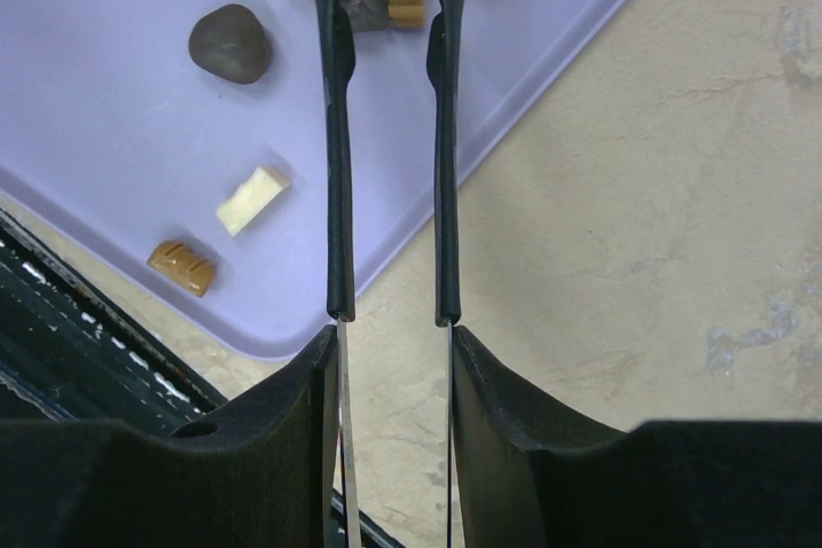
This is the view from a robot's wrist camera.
required lateral move for the lilac tray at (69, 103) ... left
TCP to the lilac tray along tool axis ... 13.3 centimetres
